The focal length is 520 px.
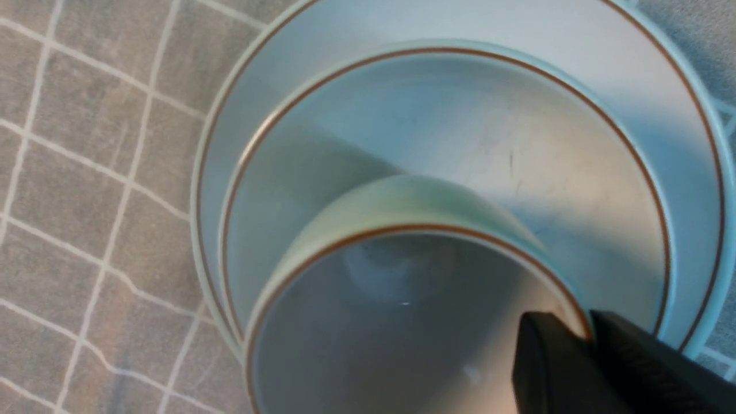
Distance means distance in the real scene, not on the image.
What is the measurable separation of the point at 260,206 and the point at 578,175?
109 millimetres

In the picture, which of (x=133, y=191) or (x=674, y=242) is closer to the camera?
(x=674, y=242)

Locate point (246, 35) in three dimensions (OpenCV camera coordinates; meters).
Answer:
(-0.047, -0.065, 0.187)

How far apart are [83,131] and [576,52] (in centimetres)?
18.2

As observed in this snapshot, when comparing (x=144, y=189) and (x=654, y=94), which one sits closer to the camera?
(x=654, y=94)

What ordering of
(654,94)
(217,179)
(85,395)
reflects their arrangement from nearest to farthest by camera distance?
(654,94), (217,179), (85,395)

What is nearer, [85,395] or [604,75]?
[604,75]

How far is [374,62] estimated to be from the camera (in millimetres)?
169

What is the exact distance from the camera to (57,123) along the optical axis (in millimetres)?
205

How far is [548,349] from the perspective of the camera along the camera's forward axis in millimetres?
93

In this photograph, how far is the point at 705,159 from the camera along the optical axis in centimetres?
16.0

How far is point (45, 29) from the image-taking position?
0.646 ft

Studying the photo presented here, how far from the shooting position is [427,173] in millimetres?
180

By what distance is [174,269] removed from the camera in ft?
0.70

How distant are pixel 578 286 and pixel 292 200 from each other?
10.4 cm

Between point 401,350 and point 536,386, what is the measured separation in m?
0.09

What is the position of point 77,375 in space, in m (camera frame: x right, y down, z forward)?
(-0.133, 0.071, 0.232)

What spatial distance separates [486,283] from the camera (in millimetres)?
186

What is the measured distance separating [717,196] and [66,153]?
23.3cm

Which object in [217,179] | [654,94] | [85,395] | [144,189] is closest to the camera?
[654,94]

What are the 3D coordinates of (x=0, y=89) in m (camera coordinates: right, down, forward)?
(-0.148, -0.050, 0.205)

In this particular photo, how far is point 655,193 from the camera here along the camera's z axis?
6.54 inches

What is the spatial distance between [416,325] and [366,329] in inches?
0.72
